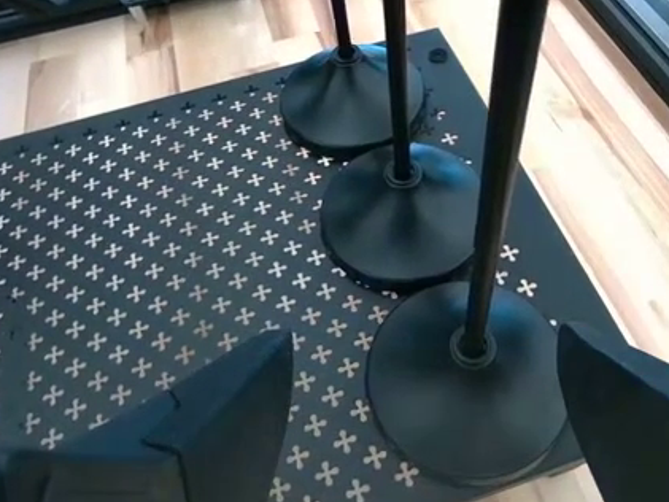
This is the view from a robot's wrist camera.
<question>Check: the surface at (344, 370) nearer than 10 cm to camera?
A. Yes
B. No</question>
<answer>B</answer>
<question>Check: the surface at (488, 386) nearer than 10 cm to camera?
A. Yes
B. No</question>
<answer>B</answer>
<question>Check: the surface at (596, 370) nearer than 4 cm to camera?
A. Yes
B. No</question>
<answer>B</answer>
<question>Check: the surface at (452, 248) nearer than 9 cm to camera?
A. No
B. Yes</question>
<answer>A</answer>
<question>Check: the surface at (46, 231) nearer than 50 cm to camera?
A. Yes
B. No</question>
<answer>A</answer>
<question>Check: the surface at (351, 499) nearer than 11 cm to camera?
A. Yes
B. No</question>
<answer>B</answer>
